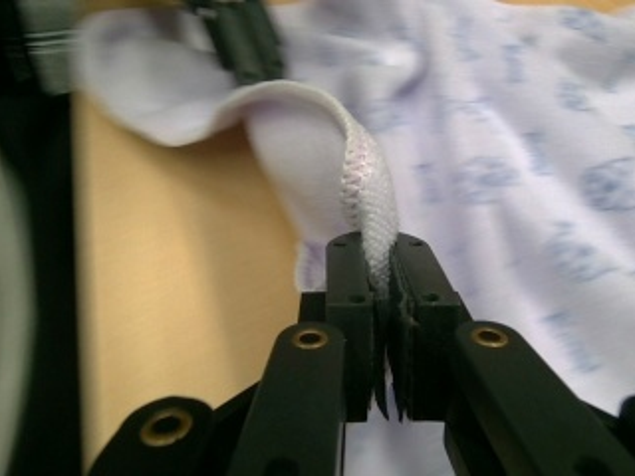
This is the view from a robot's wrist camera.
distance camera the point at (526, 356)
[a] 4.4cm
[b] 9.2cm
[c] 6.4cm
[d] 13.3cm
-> c
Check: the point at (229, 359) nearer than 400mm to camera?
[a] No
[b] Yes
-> b
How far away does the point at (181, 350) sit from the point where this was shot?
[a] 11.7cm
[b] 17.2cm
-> b
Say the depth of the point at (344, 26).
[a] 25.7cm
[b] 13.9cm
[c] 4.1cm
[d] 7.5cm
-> a
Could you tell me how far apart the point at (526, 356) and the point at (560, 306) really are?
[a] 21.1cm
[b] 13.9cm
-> b
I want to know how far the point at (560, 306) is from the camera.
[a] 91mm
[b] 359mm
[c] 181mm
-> c
